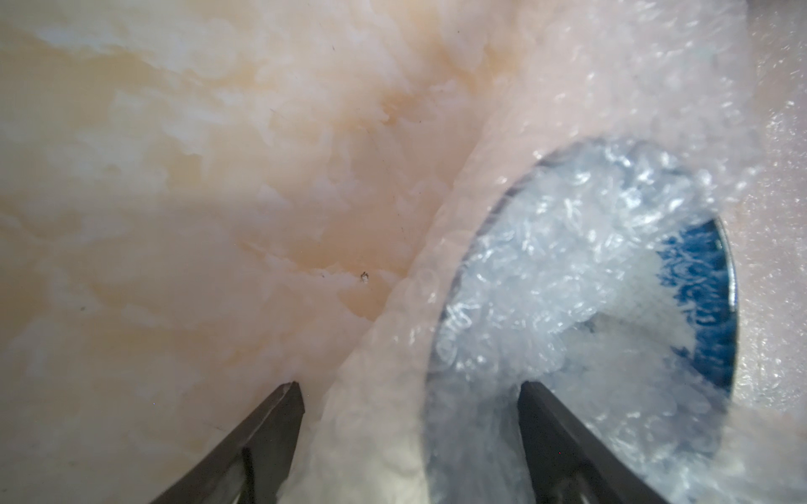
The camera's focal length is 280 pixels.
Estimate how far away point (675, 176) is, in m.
0.080
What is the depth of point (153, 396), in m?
0.083
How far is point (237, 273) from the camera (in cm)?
9.0
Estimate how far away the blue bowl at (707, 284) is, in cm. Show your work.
True span ≈ 5.3 cm
Opposite edges: (685, 231), (729, 392)
Span in pixels = sqrt((729 - 685)^2 + (392 - 231)^2) = 167 px
Distance = focal length * true span / span in pixels = 280 * 5.3 / 167 = 8.9 cm
